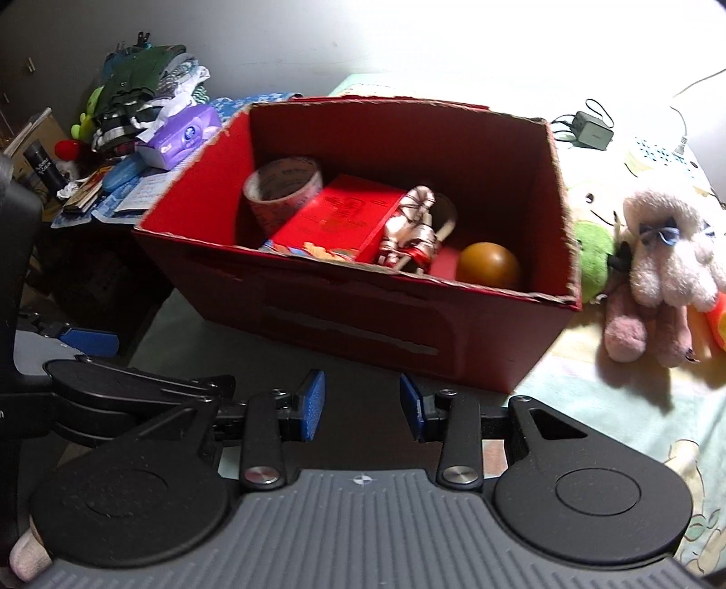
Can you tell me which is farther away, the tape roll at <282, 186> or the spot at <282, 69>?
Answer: spot at <282, 69>
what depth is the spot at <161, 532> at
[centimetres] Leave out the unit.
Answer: 3.6
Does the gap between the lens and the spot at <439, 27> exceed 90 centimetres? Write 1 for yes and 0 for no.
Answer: 0
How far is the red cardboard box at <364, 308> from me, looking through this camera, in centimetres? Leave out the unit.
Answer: 18.7
